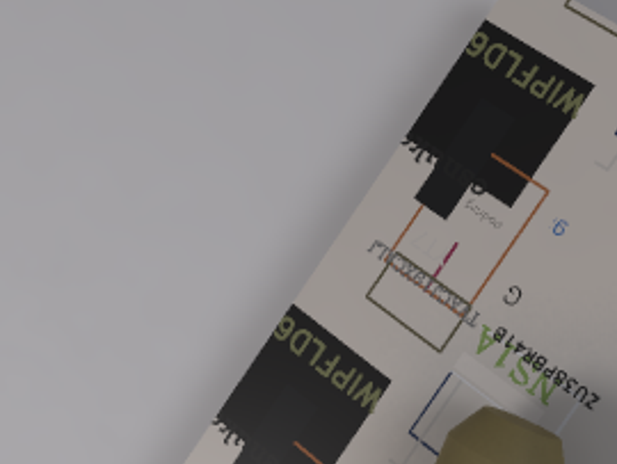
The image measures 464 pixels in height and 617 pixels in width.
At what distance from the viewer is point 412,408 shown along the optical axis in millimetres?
197

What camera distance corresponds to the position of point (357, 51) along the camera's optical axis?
0.234 meters

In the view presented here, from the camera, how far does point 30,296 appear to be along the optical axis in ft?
0.861

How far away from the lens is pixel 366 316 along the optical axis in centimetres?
20.5

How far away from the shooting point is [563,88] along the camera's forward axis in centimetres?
19.5

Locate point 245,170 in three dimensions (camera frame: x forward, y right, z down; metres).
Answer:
(0.242, -0.015, -0.015)

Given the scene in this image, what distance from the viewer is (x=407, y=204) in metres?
0.205

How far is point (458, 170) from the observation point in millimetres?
202

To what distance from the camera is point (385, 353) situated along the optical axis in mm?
202

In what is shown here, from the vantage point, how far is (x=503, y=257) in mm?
194
